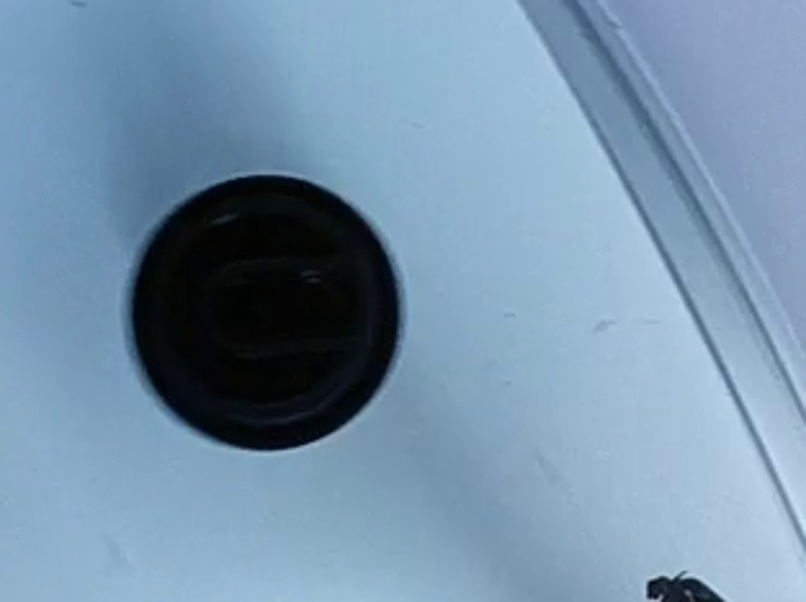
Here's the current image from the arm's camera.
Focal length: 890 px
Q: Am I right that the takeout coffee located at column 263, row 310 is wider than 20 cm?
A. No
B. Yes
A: A. No
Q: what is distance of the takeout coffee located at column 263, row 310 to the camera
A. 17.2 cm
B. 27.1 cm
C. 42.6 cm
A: B. 27.1 cm
